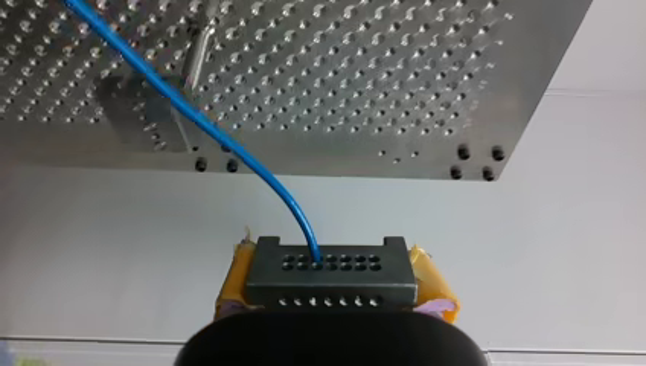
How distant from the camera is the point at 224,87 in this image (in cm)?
35.8

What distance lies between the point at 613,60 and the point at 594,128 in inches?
6.82

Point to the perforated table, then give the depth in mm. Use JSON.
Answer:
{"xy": [381, 92], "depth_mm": 359}

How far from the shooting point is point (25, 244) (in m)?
0.782

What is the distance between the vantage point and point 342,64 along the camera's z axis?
337mm

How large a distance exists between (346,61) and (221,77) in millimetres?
96

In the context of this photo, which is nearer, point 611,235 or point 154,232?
point 154,232

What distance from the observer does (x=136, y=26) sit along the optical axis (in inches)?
12.45

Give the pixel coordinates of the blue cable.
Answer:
[191, 115]

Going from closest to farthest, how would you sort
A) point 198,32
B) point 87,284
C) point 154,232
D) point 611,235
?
point 198,32 < point 87,284 < point 154,232 < point 611,235

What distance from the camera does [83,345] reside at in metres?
0.735

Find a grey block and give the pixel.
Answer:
(148,115)

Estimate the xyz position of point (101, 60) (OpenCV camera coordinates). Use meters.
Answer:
(-0.165, -0.100, 0.340)

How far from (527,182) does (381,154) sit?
0.718m

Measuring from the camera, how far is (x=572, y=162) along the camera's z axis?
3.490 ft

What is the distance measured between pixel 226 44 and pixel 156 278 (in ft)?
1.773

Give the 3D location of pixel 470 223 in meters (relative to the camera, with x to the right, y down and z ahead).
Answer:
(0.297, 0.056, 0.942)

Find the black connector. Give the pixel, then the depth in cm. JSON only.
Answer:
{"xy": [331, 275], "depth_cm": 12.1}

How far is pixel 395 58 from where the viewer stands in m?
0.332

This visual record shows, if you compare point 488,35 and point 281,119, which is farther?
point 281,119

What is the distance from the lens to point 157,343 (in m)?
0.731
